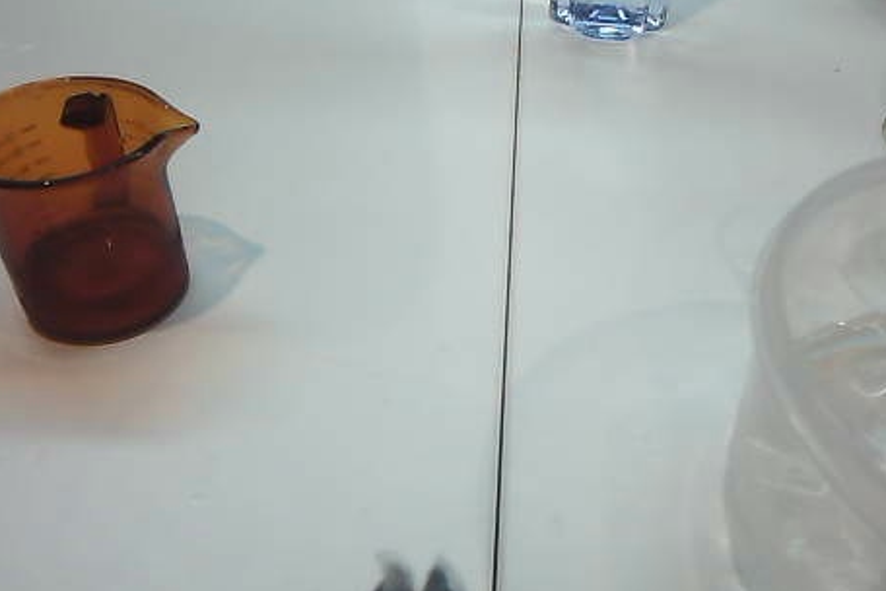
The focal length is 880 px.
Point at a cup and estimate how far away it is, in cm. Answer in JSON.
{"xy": [70, 214], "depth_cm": 24.1}
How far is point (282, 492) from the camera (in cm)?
23.2
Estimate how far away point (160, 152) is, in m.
0.249
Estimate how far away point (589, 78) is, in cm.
40.8
